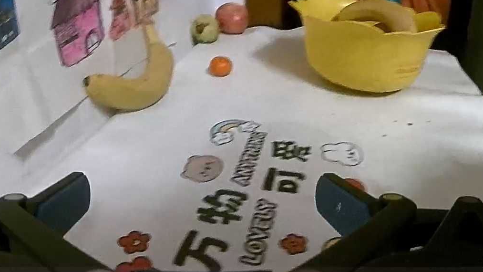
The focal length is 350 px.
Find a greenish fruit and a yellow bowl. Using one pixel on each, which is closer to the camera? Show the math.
Greenish fruit: pixel (203, 29), depth: about 61.7 cm
Yellow bowl: pixel (367, 60), depth: about 37.5 cm
Compare the depths: 37.5 < 61.7
Closer to the camera: yellow bowl
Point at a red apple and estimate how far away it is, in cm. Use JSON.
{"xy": [232, 17], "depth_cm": 66.4}
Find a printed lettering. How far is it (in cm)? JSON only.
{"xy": [238, 213], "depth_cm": 24.9}
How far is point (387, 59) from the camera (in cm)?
36.6
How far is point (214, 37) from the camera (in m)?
0.628
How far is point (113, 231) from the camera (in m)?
0.231
